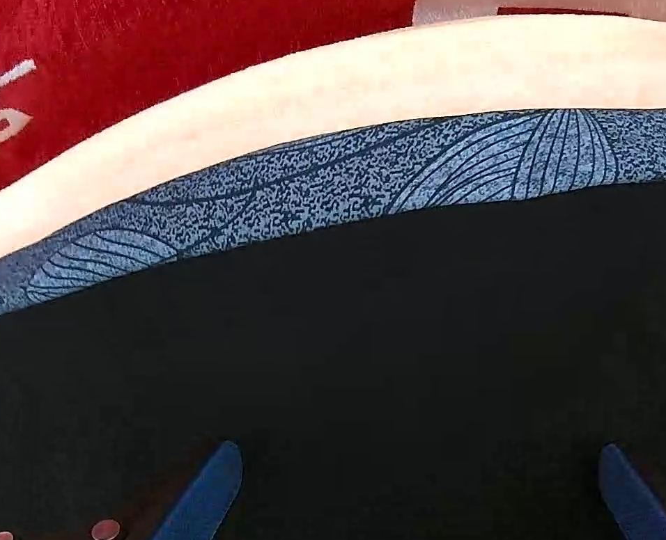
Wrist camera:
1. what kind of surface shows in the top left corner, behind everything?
red fabric with pale markings
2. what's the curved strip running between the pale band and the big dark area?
blue leaf-patterned fabric
3. How far does the spot at column 71, row 286 lie from the point of view of this shot? Use a full sentence.
The scene depth at the spot at column 71, row 286 is 6.9in.
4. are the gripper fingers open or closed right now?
open
